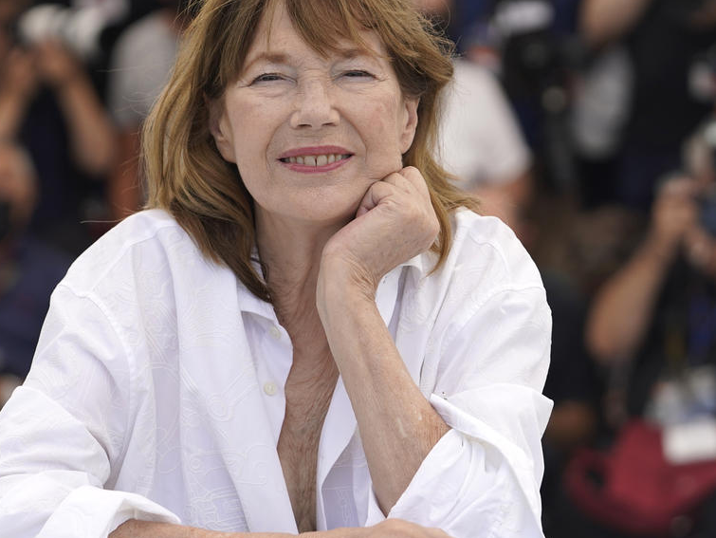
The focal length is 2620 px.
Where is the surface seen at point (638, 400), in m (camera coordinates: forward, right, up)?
(7.60, 0.81, -0.38)

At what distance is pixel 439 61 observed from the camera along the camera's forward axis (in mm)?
4185

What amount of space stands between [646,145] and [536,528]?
15.9 ft

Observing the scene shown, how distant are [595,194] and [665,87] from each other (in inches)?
19.4

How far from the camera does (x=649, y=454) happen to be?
7388 mm

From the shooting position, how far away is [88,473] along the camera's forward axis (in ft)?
12.0

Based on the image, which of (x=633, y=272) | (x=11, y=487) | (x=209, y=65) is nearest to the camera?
(x=11, y=487)

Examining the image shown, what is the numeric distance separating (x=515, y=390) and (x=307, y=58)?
62 centimetres

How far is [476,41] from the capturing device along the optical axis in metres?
8.45

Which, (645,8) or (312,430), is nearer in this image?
(312,430)

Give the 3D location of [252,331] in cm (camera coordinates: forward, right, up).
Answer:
(410, -16, -10)

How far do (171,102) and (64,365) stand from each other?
0.66 m

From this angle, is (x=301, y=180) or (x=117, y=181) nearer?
(x=301, y=180)

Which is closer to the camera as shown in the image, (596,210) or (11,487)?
(11,487)

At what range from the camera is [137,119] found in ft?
29.5

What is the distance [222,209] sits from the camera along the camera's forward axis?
13.8 feet

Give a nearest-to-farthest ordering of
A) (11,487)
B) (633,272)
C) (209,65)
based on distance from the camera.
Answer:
1. (11,487)
2. (209,65)
3. (633,272)

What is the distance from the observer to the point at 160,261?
4.07 m

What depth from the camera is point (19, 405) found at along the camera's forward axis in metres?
3.64

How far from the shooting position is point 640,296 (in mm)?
7704

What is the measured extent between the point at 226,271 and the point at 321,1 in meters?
0.46

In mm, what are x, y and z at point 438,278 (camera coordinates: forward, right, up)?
(4029, 124, -15)

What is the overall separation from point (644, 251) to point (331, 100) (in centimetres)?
400
